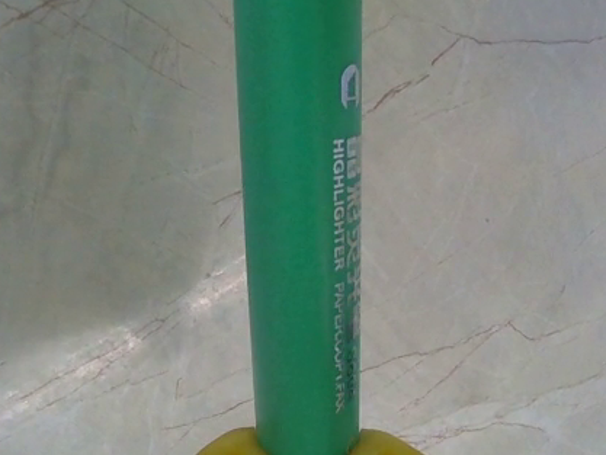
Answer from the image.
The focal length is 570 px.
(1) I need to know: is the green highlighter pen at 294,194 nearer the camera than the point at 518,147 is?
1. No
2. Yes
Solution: 2.
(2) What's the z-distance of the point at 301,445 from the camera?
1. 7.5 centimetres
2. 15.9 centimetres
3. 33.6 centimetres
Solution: 1.
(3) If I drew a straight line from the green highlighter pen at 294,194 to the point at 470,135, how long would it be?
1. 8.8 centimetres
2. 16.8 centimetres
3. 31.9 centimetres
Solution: 1.
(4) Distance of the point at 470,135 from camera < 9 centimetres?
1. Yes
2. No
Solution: 2.
